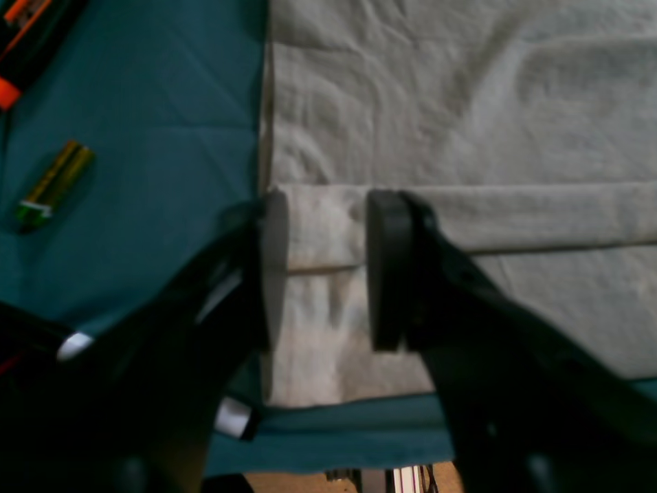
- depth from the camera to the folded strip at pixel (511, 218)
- 8.9 inches
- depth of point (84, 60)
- 9.0 inches
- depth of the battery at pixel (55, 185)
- 8.1 inches
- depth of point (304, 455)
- 7.6 inches
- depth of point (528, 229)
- 8.9 inches
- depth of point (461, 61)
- 9.5 inches
